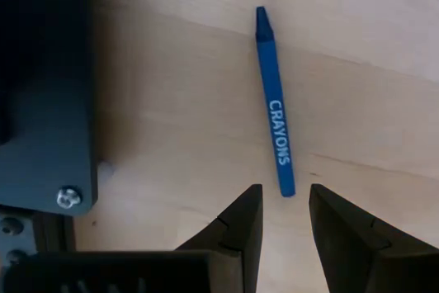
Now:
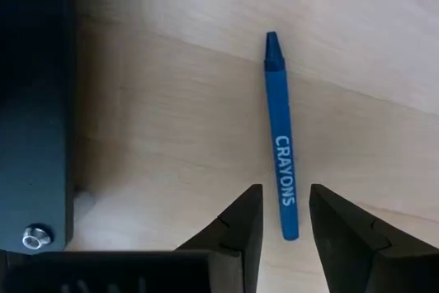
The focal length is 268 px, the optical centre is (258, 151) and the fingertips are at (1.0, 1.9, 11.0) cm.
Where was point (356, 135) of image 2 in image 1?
[343, 98]
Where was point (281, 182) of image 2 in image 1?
[277, 143]
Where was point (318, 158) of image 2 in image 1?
[309, 121]
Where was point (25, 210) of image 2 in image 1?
[56, 176]
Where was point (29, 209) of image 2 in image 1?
[58, 175]
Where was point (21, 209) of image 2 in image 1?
[52, 175]
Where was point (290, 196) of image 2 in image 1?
[285, 156]
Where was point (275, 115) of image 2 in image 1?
[267, 82]
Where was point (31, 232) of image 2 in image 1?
[64, 193]
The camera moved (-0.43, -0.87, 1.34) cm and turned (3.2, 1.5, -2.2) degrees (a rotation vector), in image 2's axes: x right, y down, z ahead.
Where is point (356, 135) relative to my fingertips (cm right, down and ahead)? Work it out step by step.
Same point in image 1: (343, 98)
Lens distortion: small
With the camera's turn undone = (343, 98) rotated by (-3.2, -1.5, 2.2) degrees = (336, 117)
Shift in x = 336 - 356 = -20 px
Pixels from centre = 336 - 258 = 78 px
Depth = (focal length * move right - pixels from centre * move ahead) / shift = (268 * (-0.43) - 78 * 1.34) / (-20) = (-115.24 - 104.52) / (-20) = -219.76 / (-20) = 11.0 cm
Right of the camera = (x - centre x) * depth / focal length = (356 - 258) * 11.0 / 268 = 4.0 cm
Down from the camera = (y - centre y) * depth / focal length = (135 - 151) * 11.0 / 268 = -0.7 cm
From the fingertips = (right, down, depth) - fingertips = (4.0, -0.7, 11.0) - (1.0, 1.9, 11.0) = (3.0, -2.6, 0.0) cm
Would closing now pinch that exact spot? no
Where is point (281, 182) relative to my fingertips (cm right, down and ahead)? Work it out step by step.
Same point in image 1: (277, 143)
Lens distortion: small
With the camera's turn undone = (277, 143) rotated by (-3.2, -1.5, 2.2) degrees = (270, 159)
Shift in y = 159 - 182 = -23 px
Pixels from centre = 159 - 151 = 8 px
Depth = (focal length * move down - pixels from centre * move ahead) / shift = (268 * (-0.87) - 8 * 1.34) / (-23) = (-233.16 - 10.72) / (-23) = -243.88 / (-23) = 10.6 cm
Right of the camera = (x - centre x) * depth / focal length = (281 - 258) * 10.6 / 268 = 0.9 cm
Down from the camera = (y - centre y) * depth / focal length = (182 - 151) * 10.6 / 268 = 1.2 cm
From the fingertips = (right, down, depth) - fingertips = (0.9, 1.2, 10.6) - (1.0, 1.9, 11.0) = (-0.1, -0.7, -0.4) cm
Would closing now pinch that exact spot? yes
